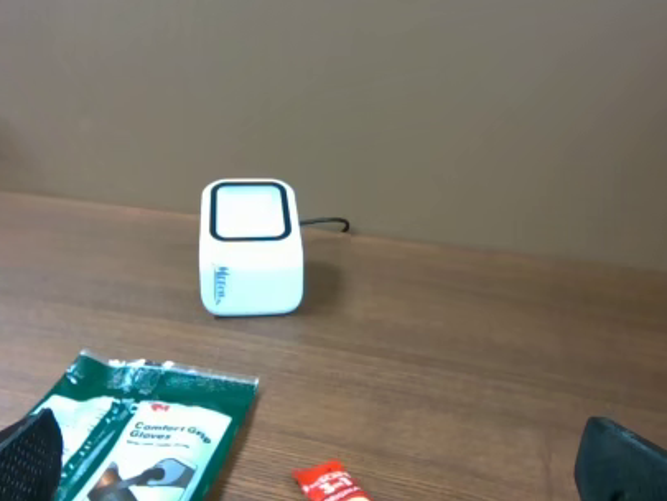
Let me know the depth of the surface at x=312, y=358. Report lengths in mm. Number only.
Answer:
421
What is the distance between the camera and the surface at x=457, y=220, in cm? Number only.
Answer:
61.4
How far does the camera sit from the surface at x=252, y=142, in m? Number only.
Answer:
0.622
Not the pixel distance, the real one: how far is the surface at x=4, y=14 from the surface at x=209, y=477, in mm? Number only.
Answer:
608
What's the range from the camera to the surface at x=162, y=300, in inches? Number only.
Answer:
19.0
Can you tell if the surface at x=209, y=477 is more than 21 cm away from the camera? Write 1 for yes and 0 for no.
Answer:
1
